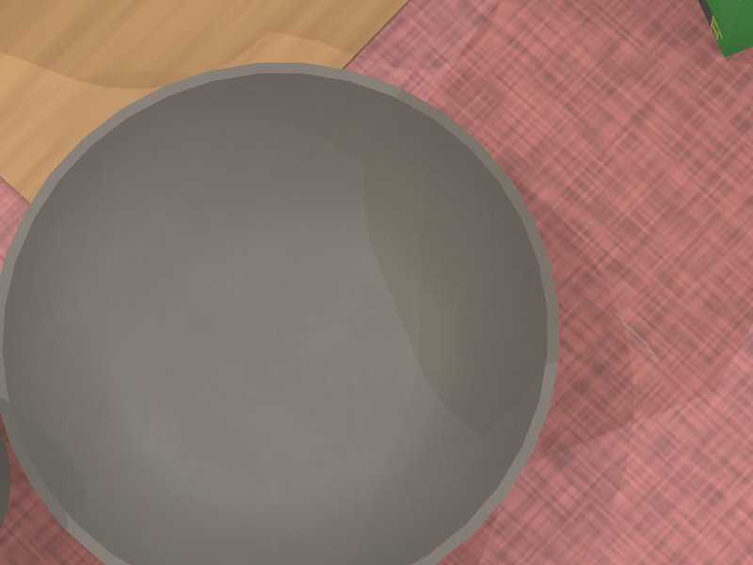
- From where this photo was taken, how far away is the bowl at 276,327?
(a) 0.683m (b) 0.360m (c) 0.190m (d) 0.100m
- (a) 0.683m
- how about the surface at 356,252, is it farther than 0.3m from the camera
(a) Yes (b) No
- (a) Yes
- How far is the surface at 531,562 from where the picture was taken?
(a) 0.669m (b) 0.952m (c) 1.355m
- (a) 0.669m
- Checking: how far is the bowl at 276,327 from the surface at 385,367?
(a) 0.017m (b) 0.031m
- (b) 0.031m
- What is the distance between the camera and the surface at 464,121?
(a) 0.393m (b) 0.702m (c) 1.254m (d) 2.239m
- (b) 0.702m
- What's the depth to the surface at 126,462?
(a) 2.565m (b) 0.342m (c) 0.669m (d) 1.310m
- (c) 0.669m
